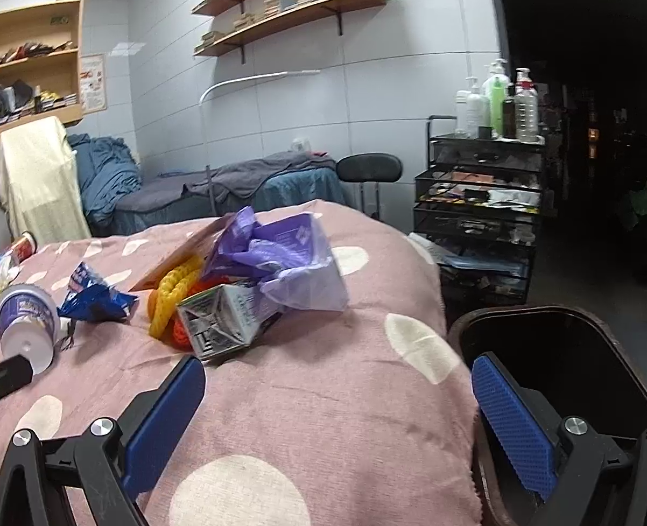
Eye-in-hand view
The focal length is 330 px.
Query: Depth reading at the point at column 364, row 496 in mm?
Result: around 133 millimeters
Query: How far away from the viewer does the point at column 245, row 203 sit in mm?
Result: around 1136 millimeters
Query: what depth is the point at column 381, row 82 at
Report lengths in mm.
Result: around 1342 millimeters
Query: How far does the point at column 189, row 66 lie from the point of view of this shot in mm?
Result: around 1985 millimeters
Query: what is distance between the point at column 479, row 489 and the point at column 245, row 203
Report lengths in mm.
Result: around 1100 millimeters
Query: Distance from camera: which is greater, the point at column 125, row 76 or the point at column 479, row 489?
Result: the point at column 125, row 76
Query: what is distance of the point at column 416, row 247 to the camera
Report lengths in mm.
Result: around 500 millimeters
Query: What is the true 3D distance from the point at column 416, row 247 to the point at column 125, row 76 in mm?
Result: around 3415 millimeters
